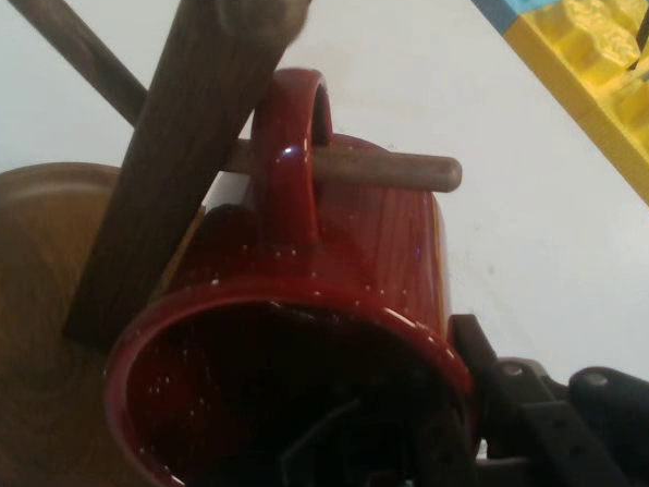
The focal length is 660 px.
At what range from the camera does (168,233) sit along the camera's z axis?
0.19m

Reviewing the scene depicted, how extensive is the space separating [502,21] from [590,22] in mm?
117

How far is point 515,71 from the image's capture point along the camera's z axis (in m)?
0.58

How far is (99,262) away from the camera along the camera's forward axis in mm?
214

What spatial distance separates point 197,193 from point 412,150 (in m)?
0.29

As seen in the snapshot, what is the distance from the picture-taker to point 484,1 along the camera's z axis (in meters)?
0.89

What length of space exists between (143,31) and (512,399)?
0.33 meters

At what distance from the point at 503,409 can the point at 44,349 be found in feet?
0.63

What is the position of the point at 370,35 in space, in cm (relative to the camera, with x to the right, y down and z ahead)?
(3.5, -15.8, 50.2)

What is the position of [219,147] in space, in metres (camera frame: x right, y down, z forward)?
(-0.026, -0.024, 0.164)

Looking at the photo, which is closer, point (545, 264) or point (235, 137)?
point (235, 137)

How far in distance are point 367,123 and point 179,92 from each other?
30.4 cm

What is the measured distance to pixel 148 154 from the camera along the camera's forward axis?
170mm

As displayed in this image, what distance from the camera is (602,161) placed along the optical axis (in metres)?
0.58

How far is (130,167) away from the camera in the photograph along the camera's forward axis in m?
0.18

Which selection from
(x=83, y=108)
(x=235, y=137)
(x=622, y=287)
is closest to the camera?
(x=235, y=137)

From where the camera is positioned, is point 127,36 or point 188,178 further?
point 127,36

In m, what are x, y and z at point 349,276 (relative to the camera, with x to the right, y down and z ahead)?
(0.005, 0.007, 0.139)

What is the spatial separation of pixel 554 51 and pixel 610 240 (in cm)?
44.8

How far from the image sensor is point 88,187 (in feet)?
0.95

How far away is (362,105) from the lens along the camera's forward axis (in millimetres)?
452

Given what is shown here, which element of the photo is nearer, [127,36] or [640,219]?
[127,36]

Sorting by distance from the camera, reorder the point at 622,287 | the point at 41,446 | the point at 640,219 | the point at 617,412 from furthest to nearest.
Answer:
the point at 640,219
the point at 622,287
the point at 41,446
the point at 617,412
